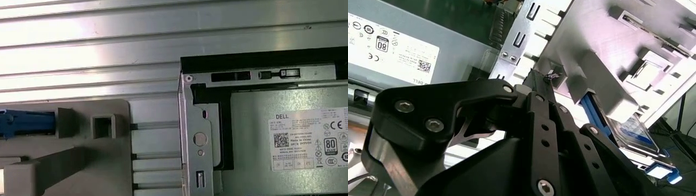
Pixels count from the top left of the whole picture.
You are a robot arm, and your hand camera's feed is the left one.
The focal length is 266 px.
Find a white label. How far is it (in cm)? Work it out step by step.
Location: (321, 137)
Edge pixels: (319, 108), (322, 167)
Size in pixels = √((322 − 319)² + (167 − 108)²) = 59 px
Actual size ≈ 4.1 cm
Depth = focal length × actual size / size in pixels = 266 × 4.1 / 59 = 18.5 cm
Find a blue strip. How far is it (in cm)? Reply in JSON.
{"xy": [12, 123], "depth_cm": 23.5}
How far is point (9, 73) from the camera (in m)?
0.370
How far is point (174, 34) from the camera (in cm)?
35.4
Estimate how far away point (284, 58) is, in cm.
17.9
